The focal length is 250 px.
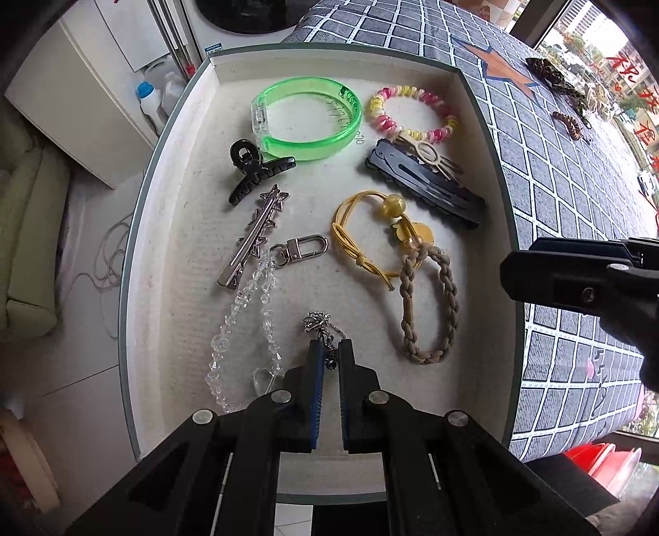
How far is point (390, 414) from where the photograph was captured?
2.80 inches

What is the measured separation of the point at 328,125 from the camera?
0.498 feet

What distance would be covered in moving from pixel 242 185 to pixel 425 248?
0.349 feet

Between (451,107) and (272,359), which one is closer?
(272,359)

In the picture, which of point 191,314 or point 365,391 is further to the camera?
point 191,314

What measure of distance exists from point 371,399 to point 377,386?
0.011m

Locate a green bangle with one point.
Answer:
(307, 118)

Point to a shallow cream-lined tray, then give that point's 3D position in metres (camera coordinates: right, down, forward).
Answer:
(474, 107), at (0.105, -0.129, 0.134)

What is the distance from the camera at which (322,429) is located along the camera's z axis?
0.126m

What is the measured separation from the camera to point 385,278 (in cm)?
12.8

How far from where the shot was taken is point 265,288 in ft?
0.429

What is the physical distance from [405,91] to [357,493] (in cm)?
27.2

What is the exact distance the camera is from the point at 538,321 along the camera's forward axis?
14.6 cm

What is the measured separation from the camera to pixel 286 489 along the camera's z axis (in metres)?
0.097

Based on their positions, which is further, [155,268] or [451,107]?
[451,107]

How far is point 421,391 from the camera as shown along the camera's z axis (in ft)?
0.430

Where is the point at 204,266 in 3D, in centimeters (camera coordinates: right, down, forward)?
(-7.4, -0.9, 13.5)

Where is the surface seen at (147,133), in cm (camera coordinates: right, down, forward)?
(-66.8, -53.4, 61.9)

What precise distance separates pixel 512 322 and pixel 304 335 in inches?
4.56
